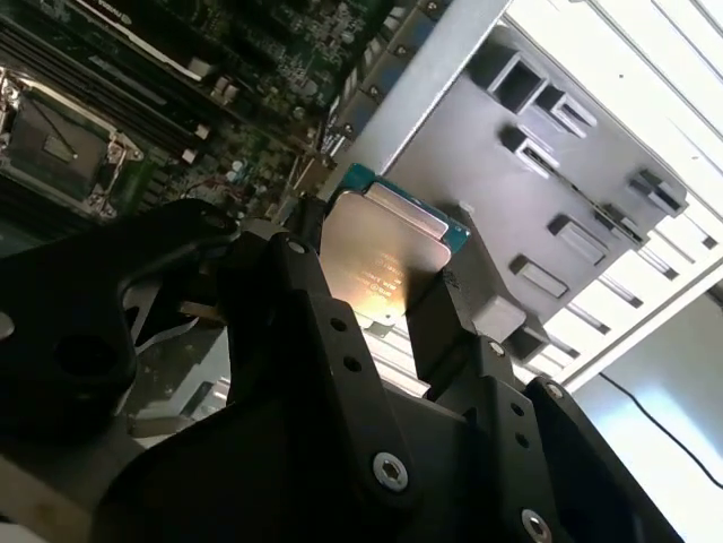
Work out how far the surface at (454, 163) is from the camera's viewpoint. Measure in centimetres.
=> 35
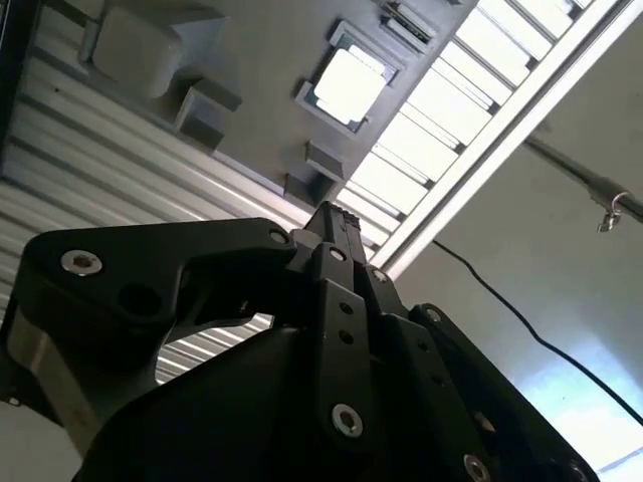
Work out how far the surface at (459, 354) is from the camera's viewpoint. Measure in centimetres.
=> 10
